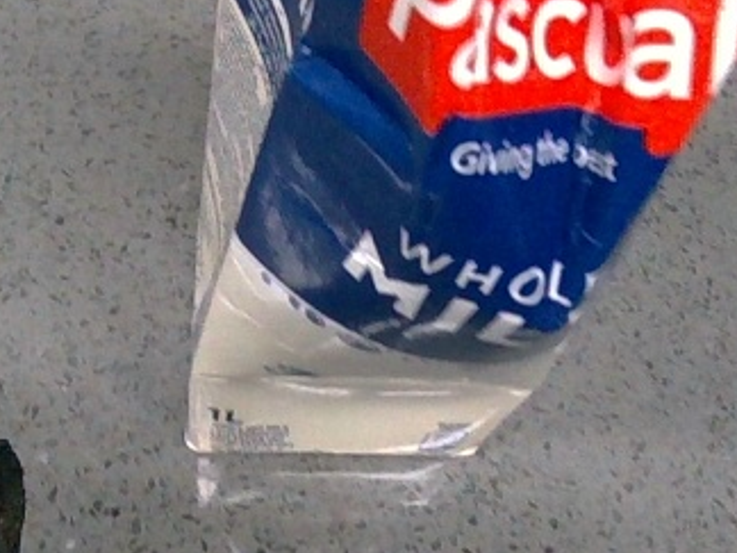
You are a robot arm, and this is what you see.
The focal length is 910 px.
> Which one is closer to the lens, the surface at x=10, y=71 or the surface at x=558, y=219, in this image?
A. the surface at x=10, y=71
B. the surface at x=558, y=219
B. the surface at x=558, y=219
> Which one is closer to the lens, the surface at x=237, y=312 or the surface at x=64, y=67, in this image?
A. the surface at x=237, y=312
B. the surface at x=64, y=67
A. the surface at x=237, y=312
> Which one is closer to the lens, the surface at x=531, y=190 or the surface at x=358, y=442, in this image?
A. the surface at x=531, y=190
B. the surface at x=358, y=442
A. the surface at x=531, y=190
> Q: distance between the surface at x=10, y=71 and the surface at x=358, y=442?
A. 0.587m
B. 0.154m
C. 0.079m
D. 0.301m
B. 0.154m
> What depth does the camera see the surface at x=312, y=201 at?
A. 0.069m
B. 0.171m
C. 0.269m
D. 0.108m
D. 0.108m
